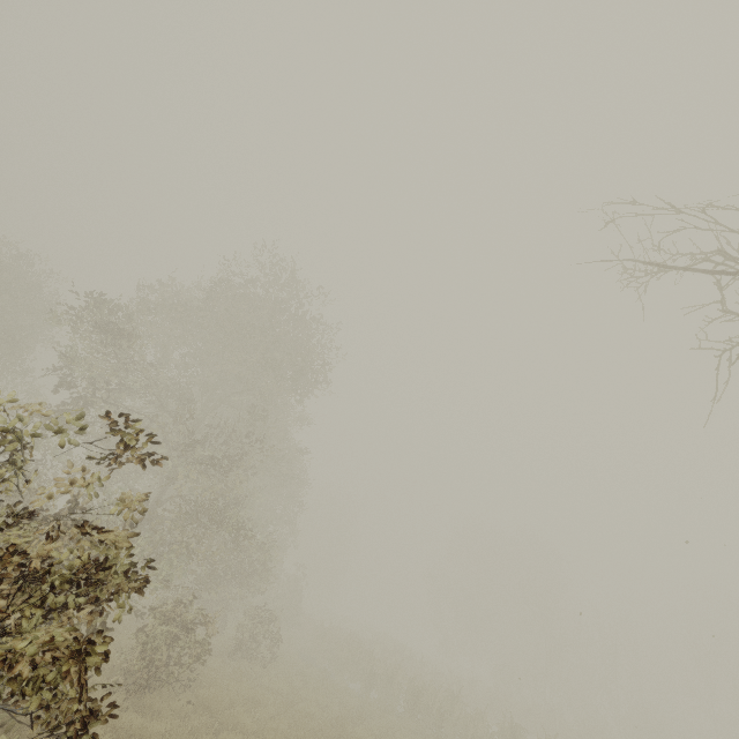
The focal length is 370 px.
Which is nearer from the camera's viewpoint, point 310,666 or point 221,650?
point 221,650

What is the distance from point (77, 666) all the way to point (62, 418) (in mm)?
14932

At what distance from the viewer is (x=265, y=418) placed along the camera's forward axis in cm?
1731

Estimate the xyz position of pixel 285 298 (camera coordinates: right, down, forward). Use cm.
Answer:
(-461, -391, 2033)

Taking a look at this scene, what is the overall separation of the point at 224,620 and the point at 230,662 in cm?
404

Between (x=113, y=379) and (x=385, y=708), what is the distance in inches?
749

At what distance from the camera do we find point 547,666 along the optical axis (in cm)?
3172

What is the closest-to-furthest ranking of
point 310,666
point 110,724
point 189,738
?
point 110,724
point 189,738
point 310,666

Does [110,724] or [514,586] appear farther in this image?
[514,586]

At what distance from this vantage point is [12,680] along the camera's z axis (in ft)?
7.48

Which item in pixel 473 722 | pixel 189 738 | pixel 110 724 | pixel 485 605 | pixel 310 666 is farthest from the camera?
pixel 485 605

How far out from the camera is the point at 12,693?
2.31 meters

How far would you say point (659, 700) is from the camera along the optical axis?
34.4 meters

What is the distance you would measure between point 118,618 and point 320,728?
12.4 metres

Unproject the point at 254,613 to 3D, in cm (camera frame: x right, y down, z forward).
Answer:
(-519, 1103, 1669)

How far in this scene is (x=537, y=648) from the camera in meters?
31.8

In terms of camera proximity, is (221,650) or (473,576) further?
(473,576)

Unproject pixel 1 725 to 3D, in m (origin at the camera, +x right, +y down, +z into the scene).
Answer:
(-5.42, 5.25, 5.45)

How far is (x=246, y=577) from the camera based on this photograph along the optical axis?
1738cm
